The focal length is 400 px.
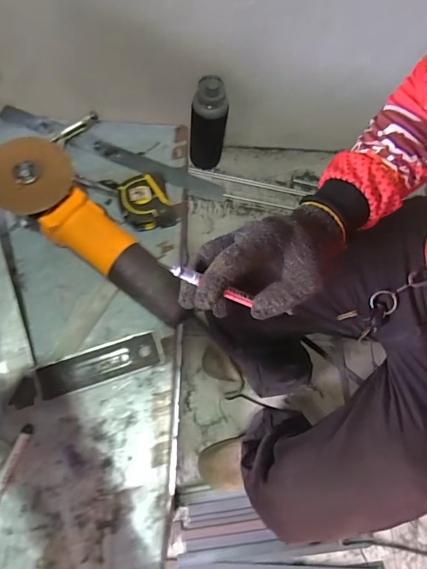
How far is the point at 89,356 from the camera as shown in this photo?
1.562 ft

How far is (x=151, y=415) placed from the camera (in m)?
0.475

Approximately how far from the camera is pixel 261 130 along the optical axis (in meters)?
1.188

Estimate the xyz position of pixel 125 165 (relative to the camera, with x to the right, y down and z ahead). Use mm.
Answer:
(-126, -172, 579)

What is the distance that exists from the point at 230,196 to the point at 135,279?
30.32 inches

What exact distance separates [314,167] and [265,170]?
0.504ft

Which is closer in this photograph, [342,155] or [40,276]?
[342,155]

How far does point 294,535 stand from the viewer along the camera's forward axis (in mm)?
482

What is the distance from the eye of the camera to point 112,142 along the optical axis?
0.588m

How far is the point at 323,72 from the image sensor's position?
3.295ft

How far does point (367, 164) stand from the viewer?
410mm

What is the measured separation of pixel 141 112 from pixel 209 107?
10.86 inches

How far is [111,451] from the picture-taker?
459 millimetres

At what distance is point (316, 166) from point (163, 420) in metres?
1.008

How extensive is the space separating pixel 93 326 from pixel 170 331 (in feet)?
0.317

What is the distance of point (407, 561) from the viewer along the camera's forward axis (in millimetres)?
902

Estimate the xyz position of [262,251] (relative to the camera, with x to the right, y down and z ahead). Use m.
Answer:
(0.044, -0.029, 0.355)

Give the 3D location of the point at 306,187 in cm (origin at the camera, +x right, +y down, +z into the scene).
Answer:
(28.2, -29.3, 121.7)

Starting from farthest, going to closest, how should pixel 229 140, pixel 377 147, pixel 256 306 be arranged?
pixel 229 140, pixel 377 147, pixel 256 306

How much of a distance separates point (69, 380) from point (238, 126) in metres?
0.941

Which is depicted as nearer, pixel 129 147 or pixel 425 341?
pixel 425 341

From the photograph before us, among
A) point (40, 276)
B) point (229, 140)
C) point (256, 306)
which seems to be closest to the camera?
point (256, 306)

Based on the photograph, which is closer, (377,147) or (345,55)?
(377,147)
